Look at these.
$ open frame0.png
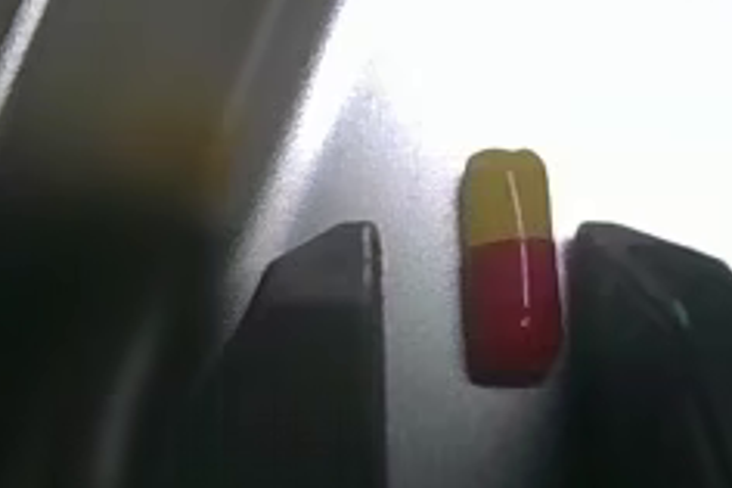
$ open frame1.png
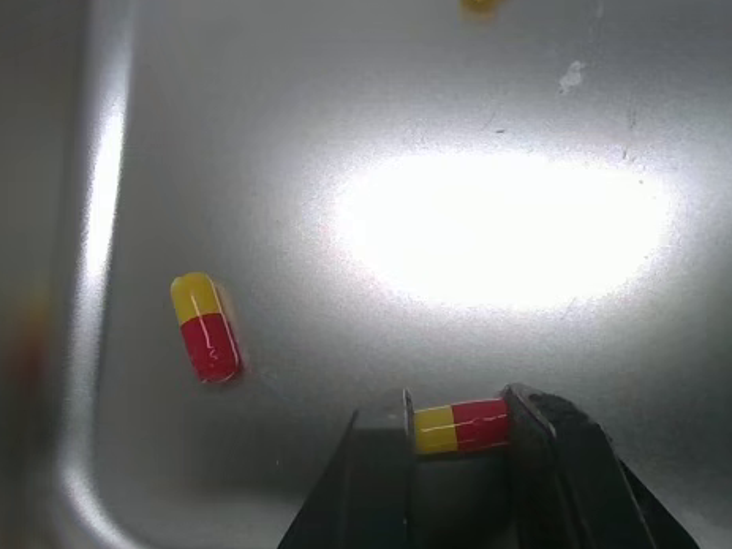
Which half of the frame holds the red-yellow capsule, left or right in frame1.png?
left

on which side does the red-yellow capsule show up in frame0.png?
right

